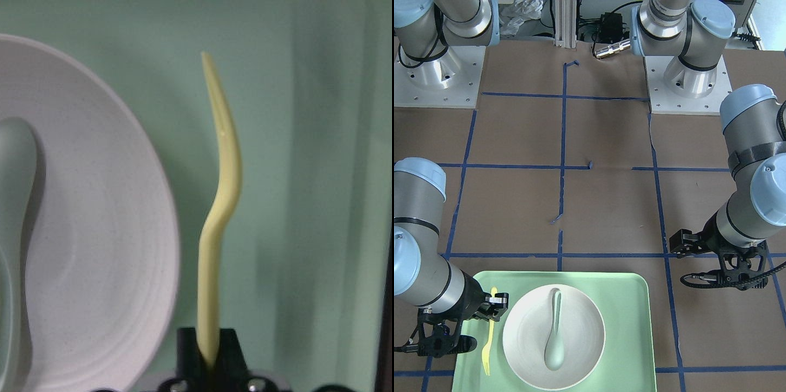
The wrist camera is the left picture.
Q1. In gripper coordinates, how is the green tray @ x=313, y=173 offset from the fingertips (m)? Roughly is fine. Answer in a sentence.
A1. In the tool frame, the green tray @ x=313, y=173 is offset from the fingertips by 0.05m to the right, 0.07m up and 0.03m forward.

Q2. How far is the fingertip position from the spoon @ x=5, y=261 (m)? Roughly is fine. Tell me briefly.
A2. Straight-line range from the fingertips to the spoon @ x=5, y=261: 0.12m.

